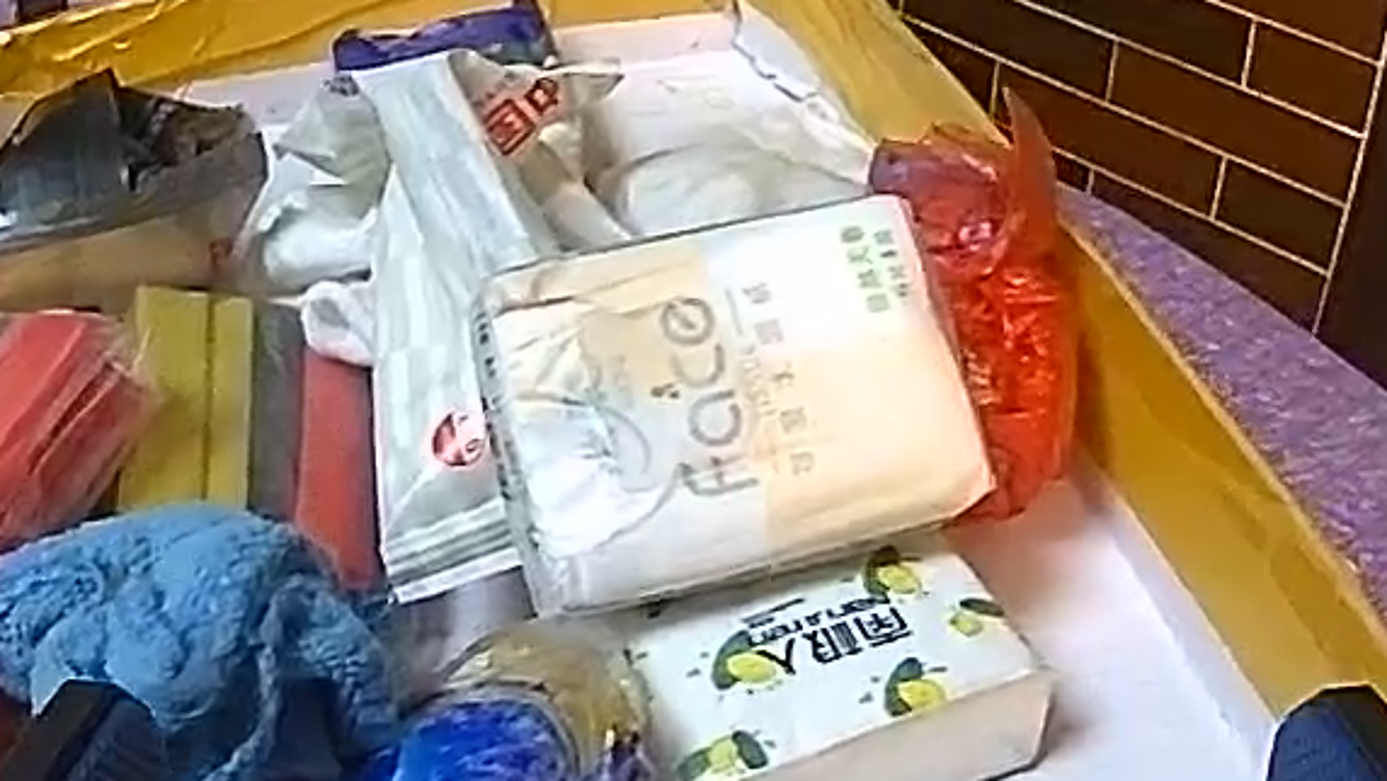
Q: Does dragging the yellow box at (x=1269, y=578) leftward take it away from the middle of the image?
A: No
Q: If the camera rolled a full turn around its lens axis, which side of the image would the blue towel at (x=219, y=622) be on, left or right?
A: Left
